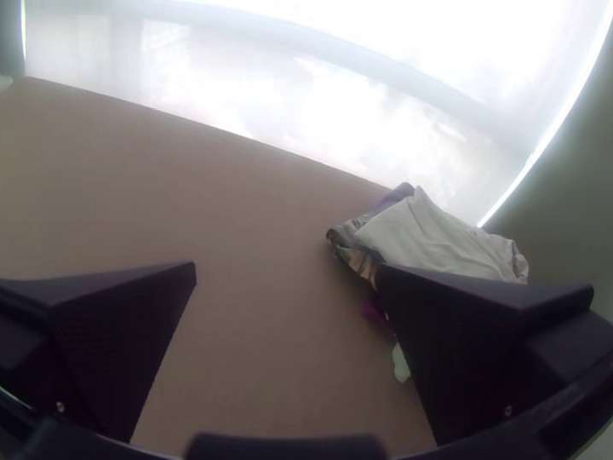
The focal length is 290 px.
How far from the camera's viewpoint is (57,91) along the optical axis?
0.474 meters

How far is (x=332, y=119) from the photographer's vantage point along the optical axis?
0.695 meters

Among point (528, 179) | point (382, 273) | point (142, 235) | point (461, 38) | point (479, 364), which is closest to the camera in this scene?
point (479, 364)

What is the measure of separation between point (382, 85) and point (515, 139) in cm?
40.7

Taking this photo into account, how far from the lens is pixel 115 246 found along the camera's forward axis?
330 millimetres

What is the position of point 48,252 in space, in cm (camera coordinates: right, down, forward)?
(-34.5, 4.4, 28.0)

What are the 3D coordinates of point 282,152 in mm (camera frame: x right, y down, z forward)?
(-47, -152, 558)

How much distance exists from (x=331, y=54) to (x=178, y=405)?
0.694 m

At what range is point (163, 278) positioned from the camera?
3.17 inches

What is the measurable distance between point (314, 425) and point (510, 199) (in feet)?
2.750

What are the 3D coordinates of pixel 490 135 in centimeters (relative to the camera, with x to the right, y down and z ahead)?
(49.3, -23.2, 63.2)

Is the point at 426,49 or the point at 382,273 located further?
the point at 426,49

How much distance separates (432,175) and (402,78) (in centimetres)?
29.1

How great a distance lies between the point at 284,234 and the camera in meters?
0.434

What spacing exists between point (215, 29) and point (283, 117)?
0.293 metres

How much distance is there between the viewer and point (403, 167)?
2.483 ft

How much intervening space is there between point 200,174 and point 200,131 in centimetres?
12.7

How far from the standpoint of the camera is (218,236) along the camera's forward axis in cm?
39.6

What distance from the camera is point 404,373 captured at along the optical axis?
33.0 centimetres

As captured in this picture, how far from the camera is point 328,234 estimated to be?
1.416 ft

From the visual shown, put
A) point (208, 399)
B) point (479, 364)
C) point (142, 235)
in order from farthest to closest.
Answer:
point (142, 235) > point (208, 399) > point (479, 364)

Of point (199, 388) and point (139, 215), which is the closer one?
point (199, 388)

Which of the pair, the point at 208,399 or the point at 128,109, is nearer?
the point at 208,399
